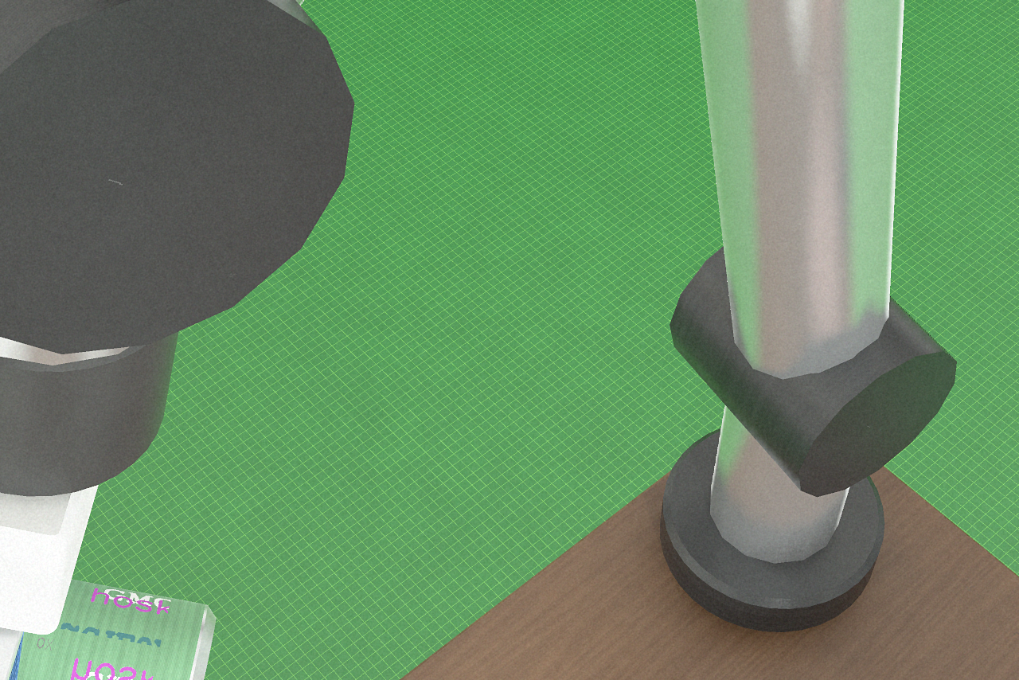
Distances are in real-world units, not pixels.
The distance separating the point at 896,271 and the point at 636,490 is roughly 0.50 m.
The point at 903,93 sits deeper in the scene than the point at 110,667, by 1.68 m.
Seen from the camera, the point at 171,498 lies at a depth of 1.79 m.
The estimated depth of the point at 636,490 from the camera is 1.79 m.
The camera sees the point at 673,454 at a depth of 1.82 m.
